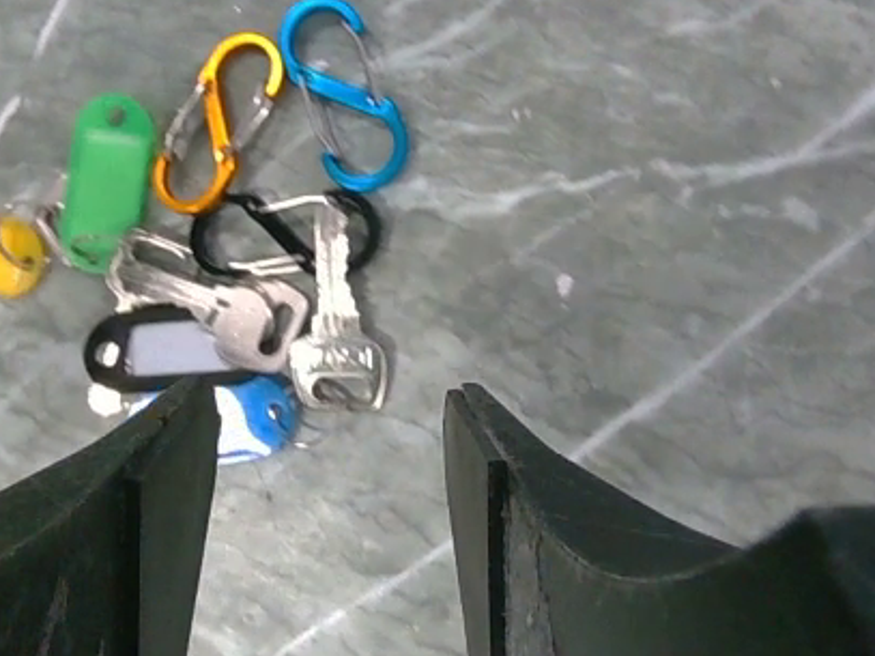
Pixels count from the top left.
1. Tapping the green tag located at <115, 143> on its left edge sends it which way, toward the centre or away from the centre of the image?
toward the centre
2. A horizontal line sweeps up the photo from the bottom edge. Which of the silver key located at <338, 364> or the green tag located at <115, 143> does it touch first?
the silver key
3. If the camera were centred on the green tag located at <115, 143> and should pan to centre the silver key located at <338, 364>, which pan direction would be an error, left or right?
left
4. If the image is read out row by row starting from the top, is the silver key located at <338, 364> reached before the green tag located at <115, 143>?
no
